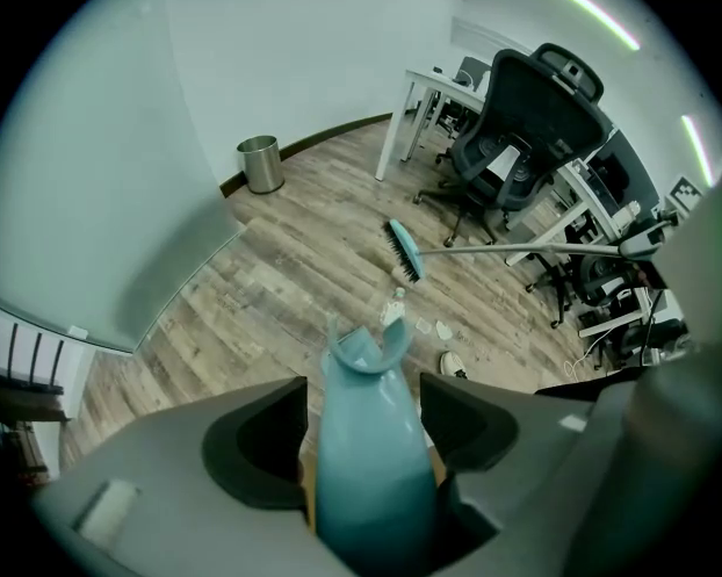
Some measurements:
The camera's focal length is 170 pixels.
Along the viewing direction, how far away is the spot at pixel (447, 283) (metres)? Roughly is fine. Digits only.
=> 0.89
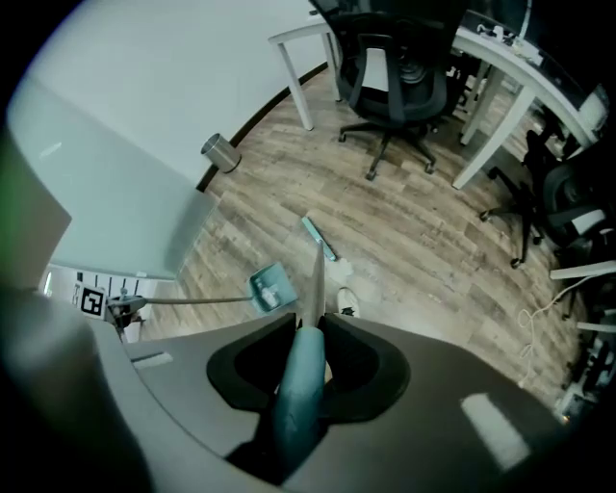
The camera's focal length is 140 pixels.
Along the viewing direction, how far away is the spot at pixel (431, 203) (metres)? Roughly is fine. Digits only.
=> 0.67
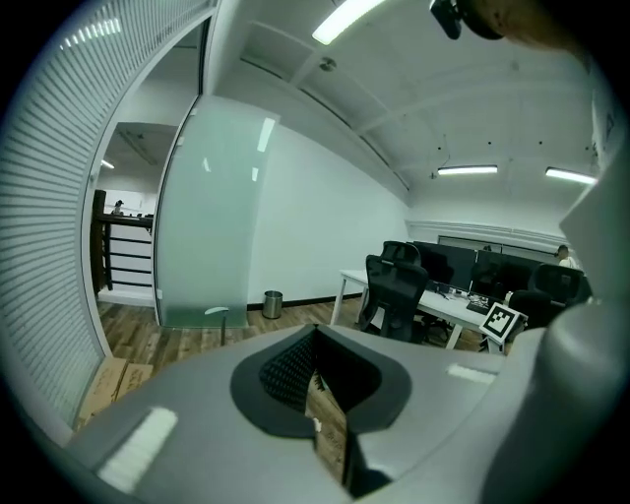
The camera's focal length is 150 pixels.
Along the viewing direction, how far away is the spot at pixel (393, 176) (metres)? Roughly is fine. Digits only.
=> 3.40
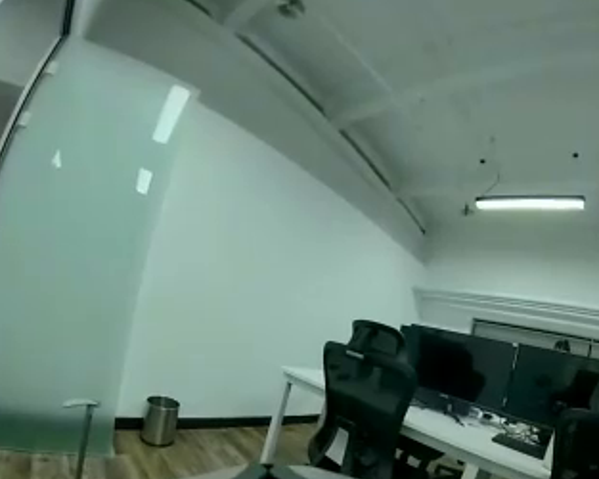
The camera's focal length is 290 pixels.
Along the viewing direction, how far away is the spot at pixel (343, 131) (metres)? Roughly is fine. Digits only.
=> 3.67
